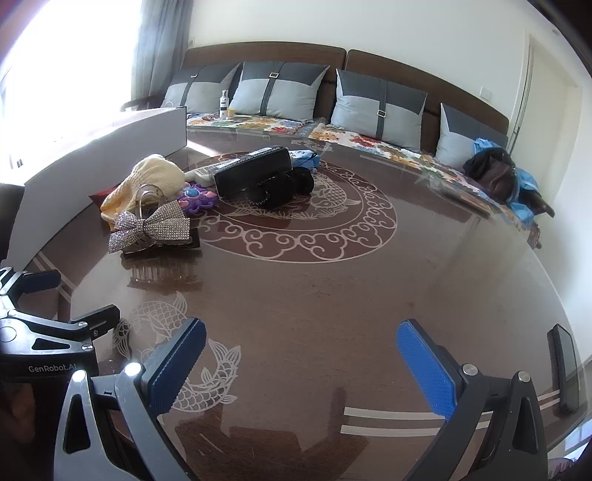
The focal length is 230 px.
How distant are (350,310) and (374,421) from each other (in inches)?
3.70

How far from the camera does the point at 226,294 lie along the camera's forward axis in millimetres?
177

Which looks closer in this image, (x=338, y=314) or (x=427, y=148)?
(x=338, y=314)

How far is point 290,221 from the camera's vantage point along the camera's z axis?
0.264 metres

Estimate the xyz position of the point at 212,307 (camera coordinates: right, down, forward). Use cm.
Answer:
(-6.8, 4.2, 16.5)

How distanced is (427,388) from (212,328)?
14.2 centimetres

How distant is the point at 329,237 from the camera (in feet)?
0.826

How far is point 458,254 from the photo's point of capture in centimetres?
27.3

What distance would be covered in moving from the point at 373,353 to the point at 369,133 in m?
1.242

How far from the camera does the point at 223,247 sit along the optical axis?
217mm

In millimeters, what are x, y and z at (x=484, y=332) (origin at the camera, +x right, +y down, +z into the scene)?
(199, 85, 175)

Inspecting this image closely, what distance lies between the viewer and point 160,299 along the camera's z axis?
0.526 ft

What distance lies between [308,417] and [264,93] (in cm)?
143.7

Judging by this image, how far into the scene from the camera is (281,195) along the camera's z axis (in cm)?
26.6

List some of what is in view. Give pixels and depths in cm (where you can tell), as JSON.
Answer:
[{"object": "bow", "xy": [148, 226], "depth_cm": 15.6}, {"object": "purple toy", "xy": [196, 198], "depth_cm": 24.5}, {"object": "black box", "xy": [252, 174], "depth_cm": 26.4}, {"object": "dark phone", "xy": [562, 366]}]

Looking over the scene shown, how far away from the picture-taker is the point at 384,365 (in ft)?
0.486

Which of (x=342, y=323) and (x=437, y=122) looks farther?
(x=437, y=122)

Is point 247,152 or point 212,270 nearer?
point 212,270
